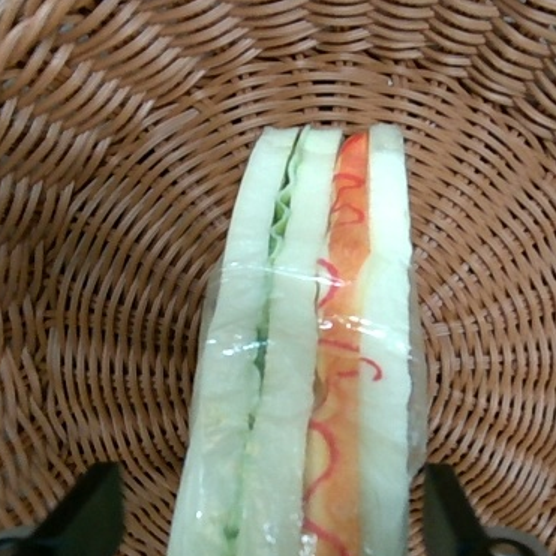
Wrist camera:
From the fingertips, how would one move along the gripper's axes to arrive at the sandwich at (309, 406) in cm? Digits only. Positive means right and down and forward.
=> 1.0, -3.2, -2.8
